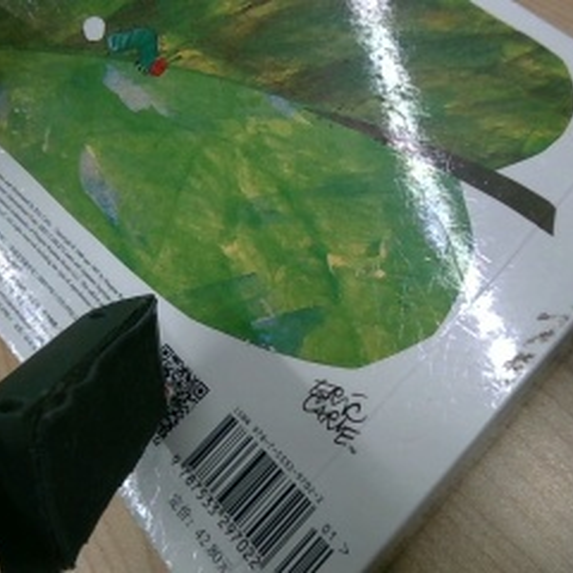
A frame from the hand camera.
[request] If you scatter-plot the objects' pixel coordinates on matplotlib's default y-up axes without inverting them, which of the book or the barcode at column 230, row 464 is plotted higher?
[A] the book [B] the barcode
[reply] B
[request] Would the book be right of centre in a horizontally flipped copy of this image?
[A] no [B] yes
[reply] A
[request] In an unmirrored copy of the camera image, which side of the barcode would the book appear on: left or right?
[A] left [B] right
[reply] B
